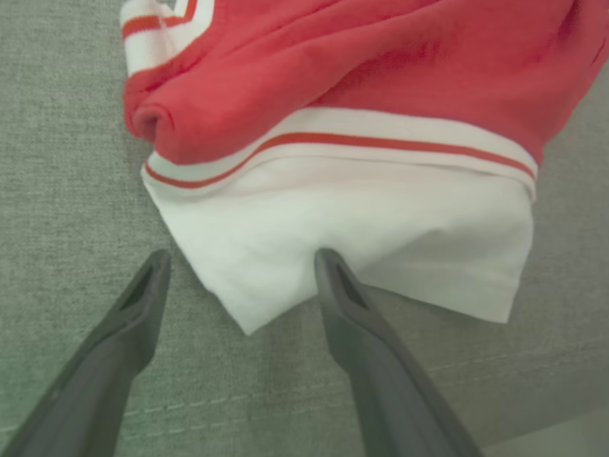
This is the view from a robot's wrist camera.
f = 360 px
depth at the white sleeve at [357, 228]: 11.8 centimetres
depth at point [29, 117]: 10.0 centimetres
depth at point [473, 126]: 14.9 centimetres
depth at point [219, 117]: 8.5 centimetres
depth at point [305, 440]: 11.2 centimetres
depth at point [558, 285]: 16.9 centimetres
